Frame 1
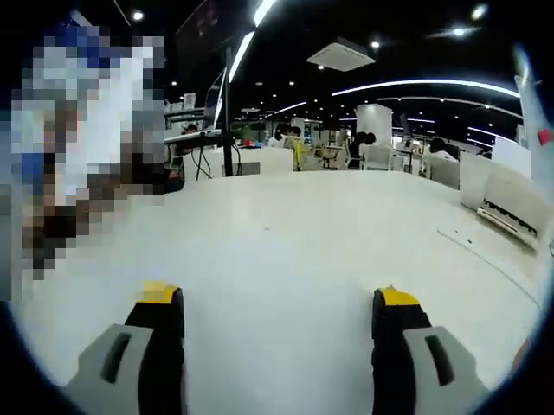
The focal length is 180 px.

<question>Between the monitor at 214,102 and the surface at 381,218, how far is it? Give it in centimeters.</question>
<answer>66.4 cm.</answer>
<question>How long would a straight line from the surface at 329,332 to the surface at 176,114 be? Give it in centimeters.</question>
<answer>496.3 cm.</answer>
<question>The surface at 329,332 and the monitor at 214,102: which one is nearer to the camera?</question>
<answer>The surface at 329,332.</answer>
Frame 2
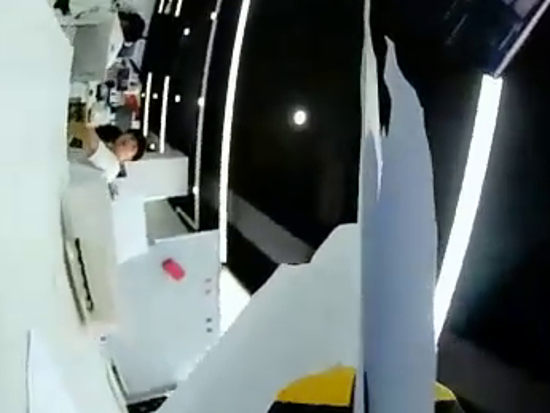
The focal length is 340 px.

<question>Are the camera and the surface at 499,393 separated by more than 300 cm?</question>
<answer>No.</answer>
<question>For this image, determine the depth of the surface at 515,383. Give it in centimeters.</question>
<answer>166.6 cm.</answer>
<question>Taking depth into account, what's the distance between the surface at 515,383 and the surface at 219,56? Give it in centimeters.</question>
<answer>539.6 cm.</answer>
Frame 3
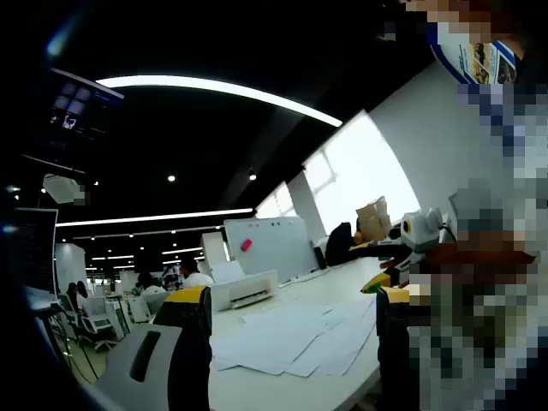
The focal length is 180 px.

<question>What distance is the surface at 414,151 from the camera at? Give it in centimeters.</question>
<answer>203.7 cm.</answer>
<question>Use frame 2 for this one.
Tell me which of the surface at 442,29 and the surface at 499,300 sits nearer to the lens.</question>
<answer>The surface at 442,29.</answer>
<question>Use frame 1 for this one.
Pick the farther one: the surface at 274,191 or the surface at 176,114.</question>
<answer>The surface at 176,114.</answer>
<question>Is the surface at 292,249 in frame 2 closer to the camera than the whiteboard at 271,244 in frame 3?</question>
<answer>No.</answer>
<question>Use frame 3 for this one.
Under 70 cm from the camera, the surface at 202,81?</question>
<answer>No.</answer>
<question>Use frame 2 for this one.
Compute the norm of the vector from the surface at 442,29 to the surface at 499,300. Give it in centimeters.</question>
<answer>198.8 cm.</answer>
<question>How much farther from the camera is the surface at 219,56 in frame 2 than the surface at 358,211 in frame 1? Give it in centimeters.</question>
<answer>453.5 cm.</answer>
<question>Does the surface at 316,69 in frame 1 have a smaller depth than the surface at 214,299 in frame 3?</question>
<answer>No.</answer>
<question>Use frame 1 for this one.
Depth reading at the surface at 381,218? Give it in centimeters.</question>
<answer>24.6 cm.</answer>
